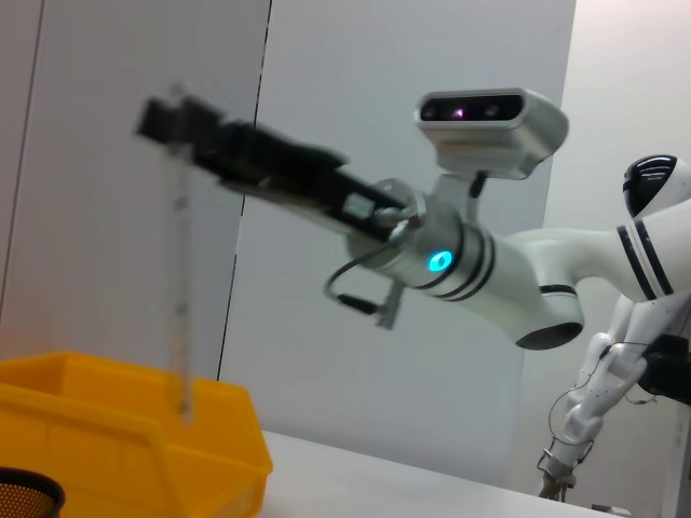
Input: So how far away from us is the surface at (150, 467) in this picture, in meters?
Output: about 0.433 m
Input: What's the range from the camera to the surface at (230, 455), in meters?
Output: about 0.555 m
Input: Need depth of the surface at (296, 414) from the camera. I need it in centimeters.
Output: about 88.5 cm
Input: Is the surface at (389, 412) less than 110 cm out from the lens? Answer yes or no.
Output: yes
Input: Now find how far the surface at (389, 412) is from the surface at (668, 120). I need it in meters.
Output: about 1.940 m
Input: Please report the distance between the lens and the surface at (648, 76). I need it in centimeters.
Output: about 232.0 cm
